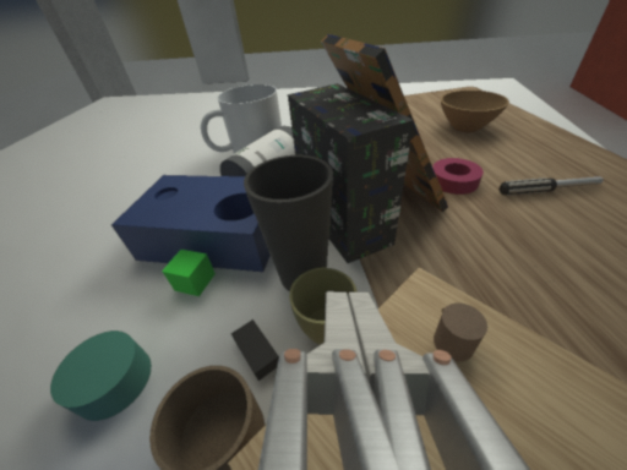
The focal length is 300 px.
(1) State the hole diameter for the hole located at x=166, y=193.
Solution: 1.0 inches
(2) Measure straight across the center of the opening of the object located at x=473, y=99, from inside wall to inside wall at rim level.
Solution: 3.8 inches
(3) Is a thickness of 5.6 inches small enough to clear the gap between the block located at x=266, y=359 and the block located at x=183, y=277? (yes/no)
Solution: no
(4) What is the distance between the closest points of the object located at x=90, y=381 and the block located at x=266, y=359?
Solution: 2.6 inches
